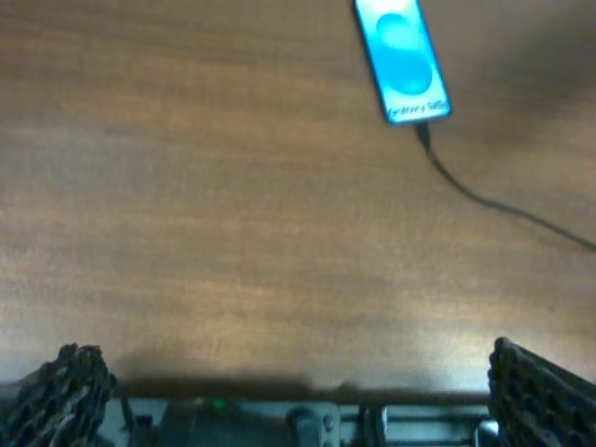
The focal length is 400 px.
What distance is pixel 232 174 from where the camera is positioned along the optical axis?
0.38 metres

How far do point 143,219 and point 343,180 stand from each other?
191mm

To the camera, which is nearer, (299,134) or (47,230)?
(47,230)

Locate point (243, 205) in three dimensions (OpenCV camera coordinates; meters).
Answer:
(-0.050, -0.017, 0.379)

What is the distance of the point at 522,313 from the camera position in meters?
0.40

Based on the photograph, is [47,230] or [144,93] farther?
[144,93]

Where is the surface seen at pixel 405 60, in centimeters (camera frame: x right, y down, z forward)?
(11.6, -17.6, 43.2)

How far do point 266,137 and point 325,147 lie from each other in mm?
60

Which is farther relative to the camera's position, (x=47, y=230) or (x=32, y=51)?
(x=32, y=51)

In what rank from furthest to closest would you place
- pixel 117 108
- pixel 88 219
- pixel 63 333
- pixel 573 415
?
pixel 117 108
pixel 88 219
pixel 63 333
pixel 573 415

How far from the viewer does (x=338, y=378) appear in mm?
359

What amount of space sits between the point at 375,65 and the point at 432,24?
10.1 cm

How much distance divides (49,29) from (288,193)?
276mm

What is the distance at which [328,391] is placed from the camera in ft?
1.17

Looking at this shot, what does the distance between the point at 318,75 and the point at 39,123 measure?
26.9 cm

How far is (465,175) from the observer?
0.42 meters

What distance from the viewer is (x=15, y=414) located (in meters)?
0.07

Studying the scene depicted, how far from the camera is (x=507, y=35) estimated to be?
47.5cm

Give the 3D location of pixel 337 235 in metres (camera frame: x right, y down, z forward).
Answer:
(0.038, 0.011, 0.387)

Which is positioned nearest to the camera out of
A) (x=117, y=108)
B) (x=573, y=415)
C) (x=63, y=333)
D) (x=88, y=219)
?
(x=573, y=415)

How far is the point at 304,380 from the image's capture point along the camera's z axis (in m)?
0.35

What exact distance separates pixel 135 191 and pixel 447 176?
30.9 cm

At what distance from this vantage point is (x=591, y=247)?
433 mm
